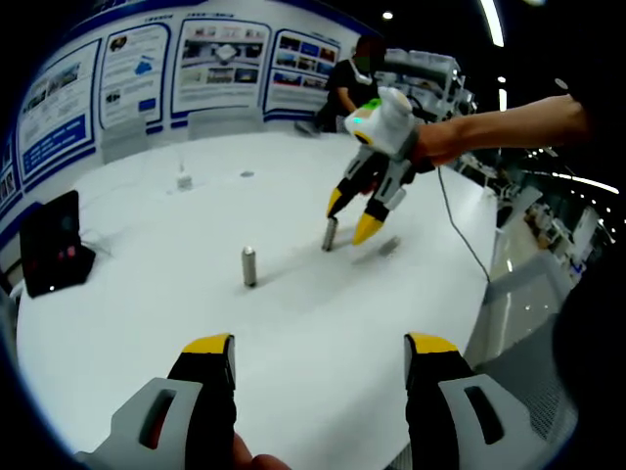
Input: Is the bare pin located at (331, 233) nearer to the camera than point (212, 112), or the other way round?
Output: bare pin located at (331, 233)
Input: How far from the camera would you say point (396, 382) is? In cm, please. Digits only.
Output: 17.3
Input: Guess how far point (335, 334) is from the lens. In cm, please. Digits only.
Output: 21.5
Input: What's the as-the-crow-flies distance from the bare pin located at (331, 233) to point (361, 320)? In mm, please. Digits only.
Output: 132
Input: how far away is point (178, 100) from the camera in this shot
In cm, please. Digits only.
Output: 127.3
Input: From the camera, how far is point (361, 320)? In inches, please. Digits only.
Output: 9.2
